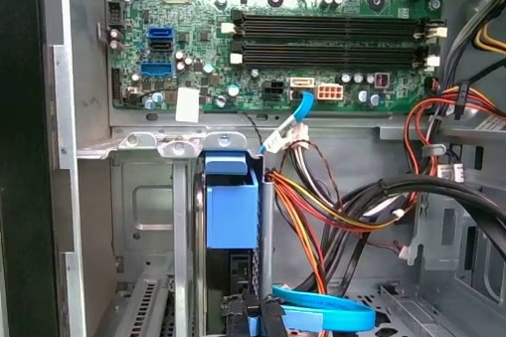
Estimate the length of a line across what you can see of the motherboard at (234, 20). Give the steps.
Actual size ≈ 23.9 cm
Endpoints: (107, 20), (441, 22)
Size in the image = √((441 − 107)² + (22 − 20)²) = 334 px
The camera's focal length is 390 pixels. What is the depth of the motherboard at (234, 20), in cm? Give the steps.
Distance = focal length × actual size / size in the image = 390 × 23.9 / 334 = 27.9 cm
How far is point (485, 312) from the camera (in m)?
0.246
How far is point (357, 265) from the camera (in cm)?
33.0
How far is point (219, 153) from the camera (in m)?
0.159
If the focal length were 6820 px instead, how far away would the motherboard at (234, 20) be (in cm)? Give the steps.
Distance = focal length × actual size / size in the image = 6820 × 23.9 / 334 = 488.0 cm
